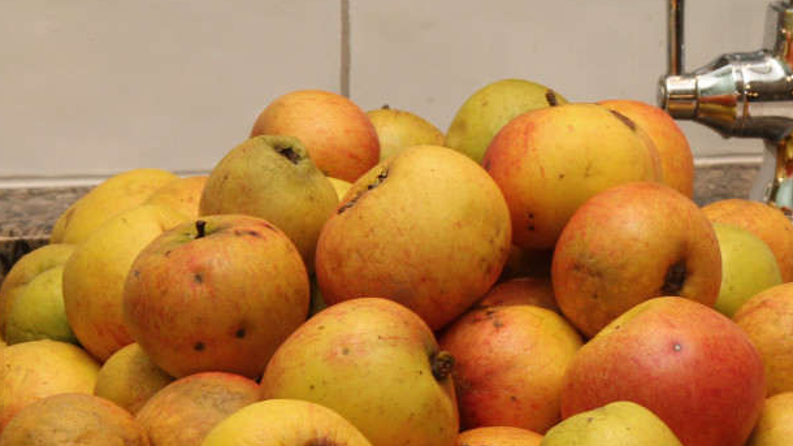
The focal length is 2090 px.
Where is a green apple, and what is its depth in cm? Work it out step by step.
Location: (744, 267)
Endpoints: (736, 314), (741, 226)
Apparent size = √((741 - 736)² + (314 - 226)²) = 88 px
True size ≈ 3.8 cm
Distance = focal length × true size / apparent size = 2090 × 3.8 / 88 = 90.2 cm
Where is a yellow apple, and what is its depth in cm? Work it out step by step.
Location: (416, 236)
Endpoints: (316, 272), (505, 204)
Apparent size = √((505 - 316)² + (272 - 204)²) = 201 px
True size ≈ 8.1 cm
Distance = focal length × true size / apparent size = 2090 × 8.1 / 201 = 84.2 cm
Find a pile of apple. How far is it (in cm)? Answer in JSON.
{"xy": [479, 403], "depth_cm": 85.3}
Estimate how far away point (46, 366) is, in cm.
87.8
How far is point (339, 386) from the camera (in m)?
0.784
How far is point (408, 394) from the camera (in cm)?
79.0
